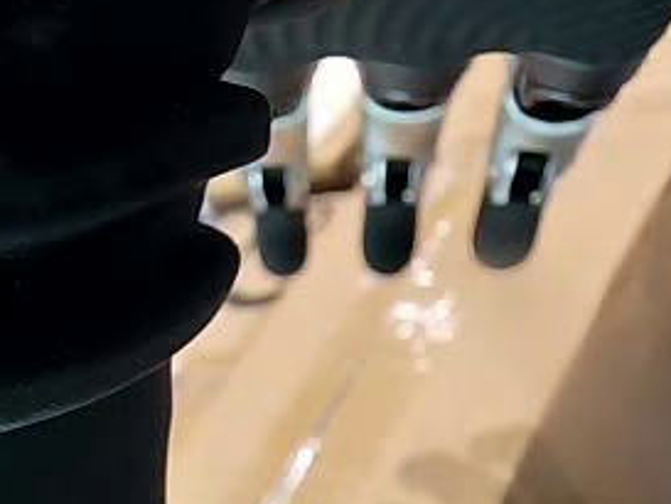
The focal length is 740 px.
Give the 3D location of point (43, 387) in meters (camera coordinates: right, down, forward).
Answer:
(-0.022, 0.010, 0.054)

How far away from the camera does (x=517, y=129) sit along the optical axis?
0.141m

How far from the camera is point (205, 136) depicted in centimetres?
6.0

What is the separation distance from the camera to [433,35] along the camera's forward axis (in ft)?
0.303

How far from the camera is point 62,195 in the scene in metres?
0.051

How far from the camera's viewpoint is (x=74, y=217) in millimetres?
53

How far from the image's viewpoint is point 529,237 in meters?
0.164

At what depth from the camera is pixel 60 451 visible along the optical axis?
63 millimetres

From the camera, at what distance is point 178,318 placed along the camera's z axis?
0.063 metres

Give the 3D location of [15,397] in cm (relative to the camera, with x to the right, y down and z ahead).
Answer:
(-2.4, 1.1, 5.3)

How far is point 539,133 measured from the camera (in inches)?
5.51
